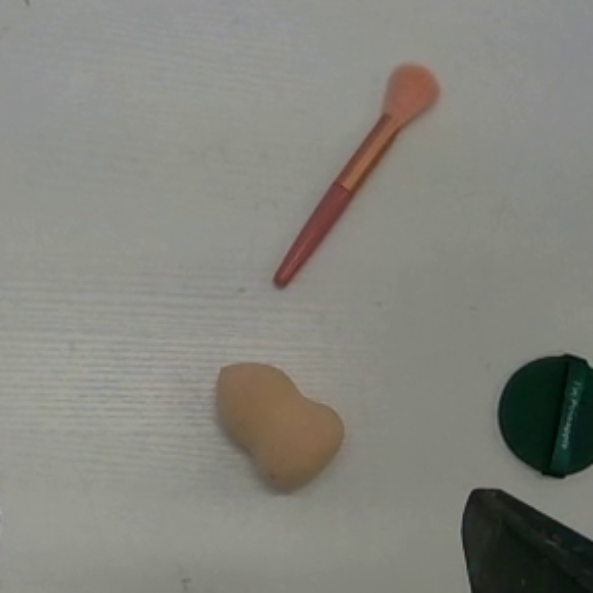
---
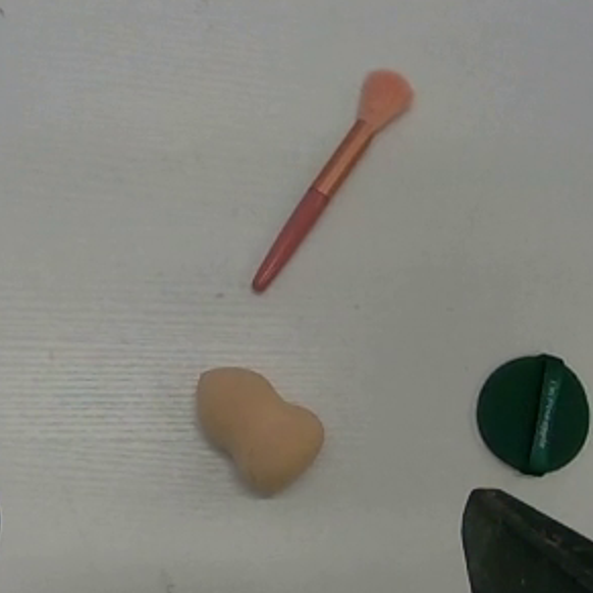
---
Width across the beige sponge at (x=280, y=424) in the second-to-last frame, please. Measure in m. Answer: 0.034
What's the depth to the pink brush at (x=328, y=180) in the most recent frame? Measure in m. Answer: 0.345
